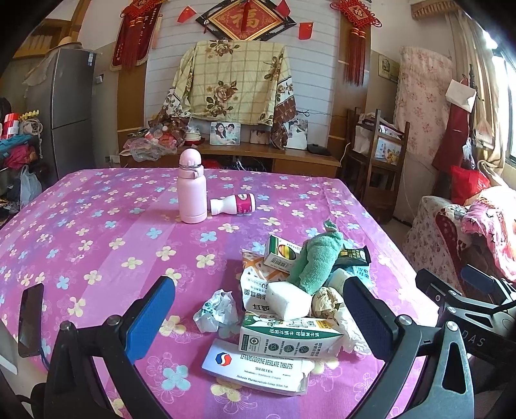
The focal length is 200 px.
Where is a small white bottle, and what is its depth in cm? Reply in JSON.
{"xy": [234, 205], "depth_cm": 47.9}
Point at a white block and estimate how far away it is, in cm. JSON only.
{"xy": [287, 300], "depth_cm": 22.3}
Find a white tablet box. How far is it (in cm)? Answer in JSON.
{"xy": [258, 367], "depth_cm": 17.6}
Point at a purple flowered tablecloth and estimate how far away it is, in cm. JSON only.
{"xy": [97, 232], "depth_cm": 37.3}
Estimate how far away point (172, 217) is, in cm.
46.6
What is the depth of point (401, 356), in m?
0.042
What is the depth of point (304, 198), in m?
0.636
